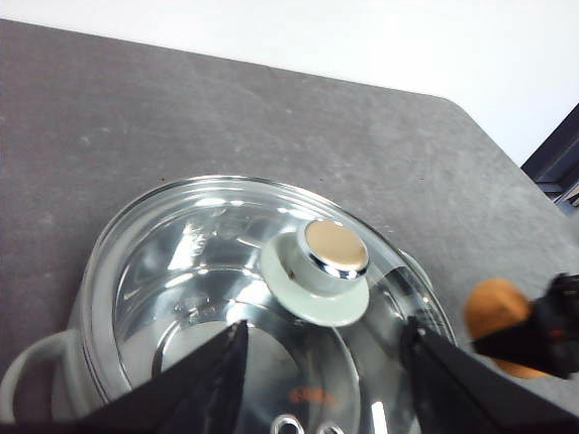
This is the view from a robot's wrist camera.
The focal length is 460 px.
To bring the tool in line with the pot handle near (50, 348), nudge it left.
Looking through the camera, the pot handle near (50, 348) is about 22.8 cm away.
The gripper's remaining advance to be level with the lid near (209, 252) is 20.6 cm.
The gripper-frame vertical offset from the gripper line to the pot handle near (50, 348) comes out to 5.8 cm down.
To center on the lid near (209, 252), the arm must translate left.
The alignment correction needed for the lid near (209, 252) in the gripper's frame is 8.8 cm left and 5.8 cm down.
